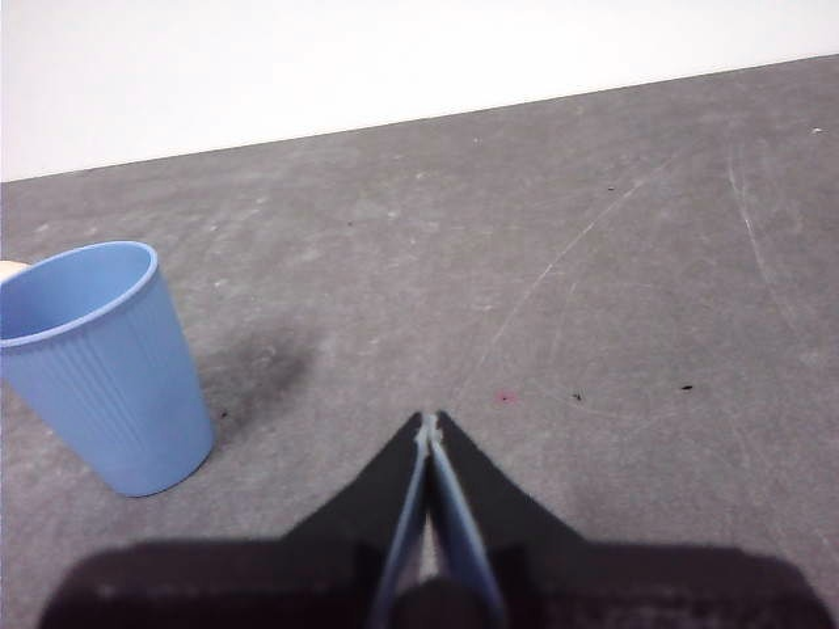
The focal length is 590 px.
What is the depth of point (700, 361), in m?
0.30
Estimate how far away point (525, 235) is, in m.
0.44
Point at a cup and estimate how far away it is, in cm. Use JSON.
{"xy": [100, 366], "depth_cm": 23.1}
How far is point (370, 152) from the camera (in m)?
0.65
